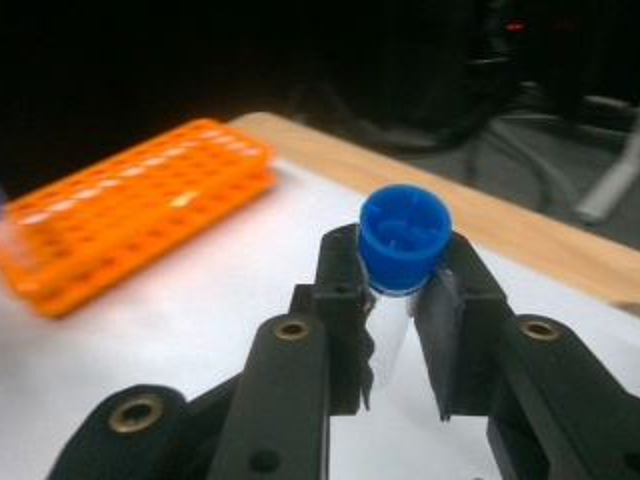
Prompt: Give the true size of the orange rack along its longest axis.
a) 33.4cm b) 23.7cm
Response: b

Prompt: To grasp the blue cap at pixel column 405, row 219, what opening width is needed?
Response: 1.6cm

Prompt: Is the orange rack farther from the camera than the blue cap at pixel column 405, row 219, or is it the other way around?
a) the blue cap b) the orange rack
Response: b

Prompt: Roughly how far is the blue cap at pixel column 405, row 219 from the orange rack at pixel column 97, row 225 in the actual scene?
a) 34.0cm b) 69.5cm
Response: a

